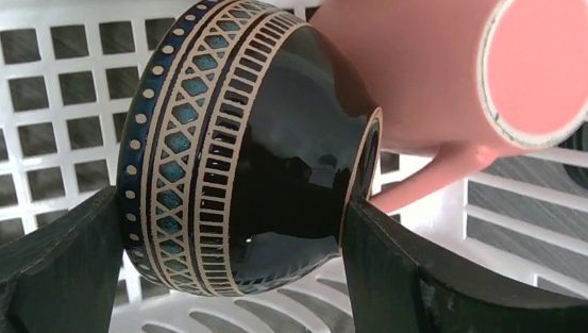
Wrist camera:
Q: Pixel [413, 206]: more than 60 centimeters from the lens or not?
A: no
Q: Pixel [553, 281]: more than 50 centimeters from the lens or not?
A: no
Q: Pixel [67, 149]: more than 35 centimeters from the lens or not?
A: no
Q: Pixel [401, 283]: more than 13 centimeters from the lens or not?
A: no
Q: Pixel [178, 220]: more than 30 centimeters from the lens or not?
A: no
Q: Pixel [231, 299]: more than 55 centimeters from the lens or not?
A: no
